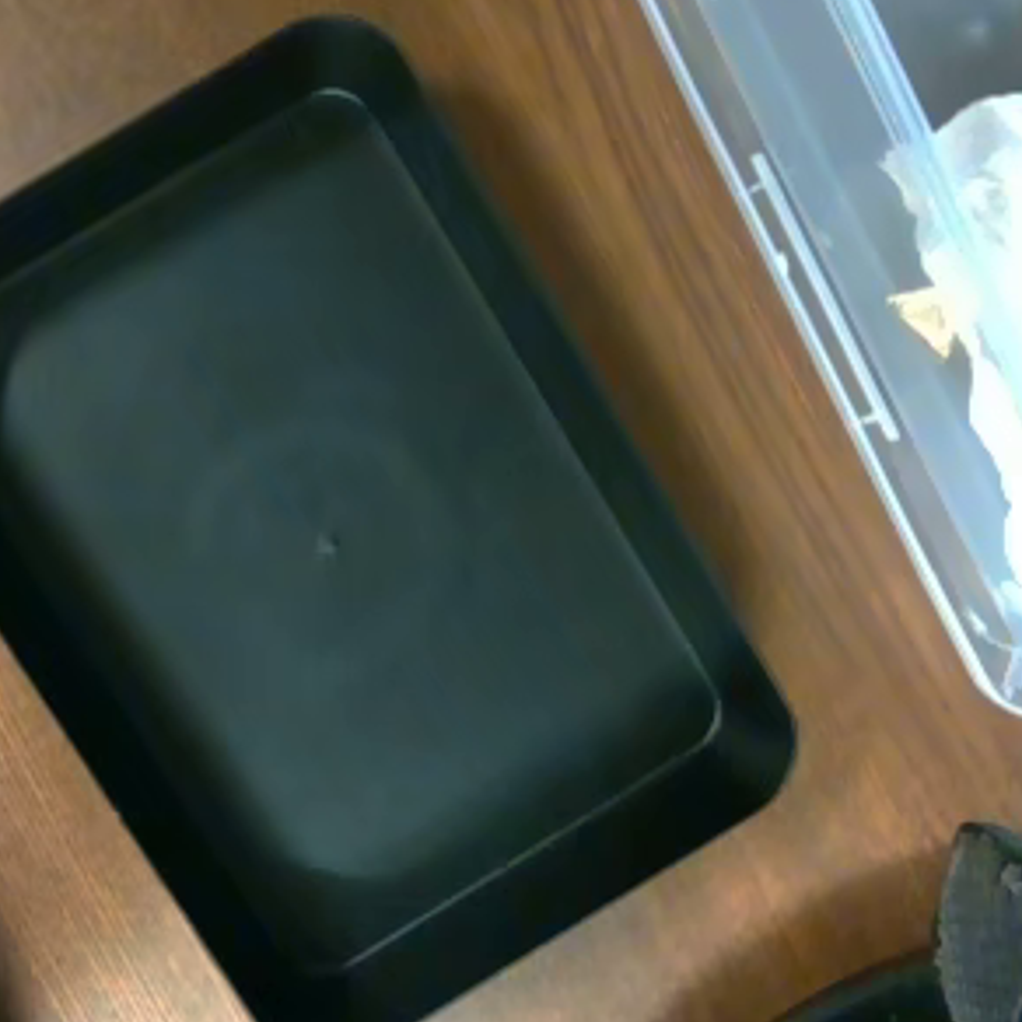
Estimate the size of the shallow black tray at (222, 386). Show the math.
Real size ≈ 28.0 cm
Edges: (82, 156), (557, 928)
Size in pixels = sqrt((557 - 82)^2 + (928 - 156)^2) = 906 px
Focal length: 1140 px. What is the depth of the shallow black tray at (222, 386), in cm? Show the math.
Depth = focal length * real size / size in pixels = 1140 * 28.0 / 906 = 35.2 cm
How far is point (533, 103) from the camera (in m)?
0.368
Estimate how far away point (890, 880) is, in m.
0.390
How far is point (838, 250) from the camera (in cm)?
36.7
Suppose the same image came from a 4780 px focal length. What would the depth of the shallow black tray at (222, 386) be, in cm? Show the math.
Depth = focal length * real size / size in pixels = 4780 * 28.0 / 906 = 147.7 cm
